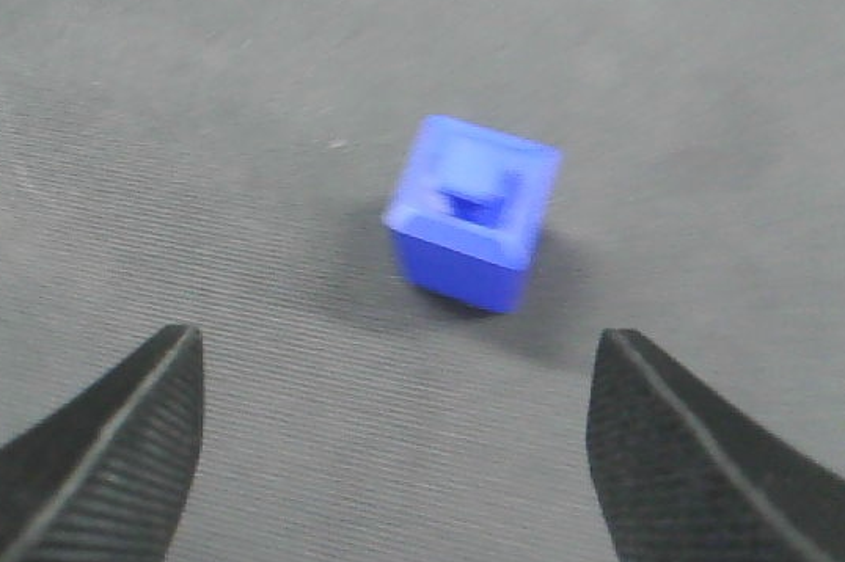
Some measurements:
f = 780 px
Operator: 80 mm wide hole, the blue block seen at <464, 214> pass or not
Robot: yes
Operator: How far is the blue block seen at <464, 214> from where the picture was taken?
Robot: The blue block seen at <464, 214> sits about 26.0 cm away.
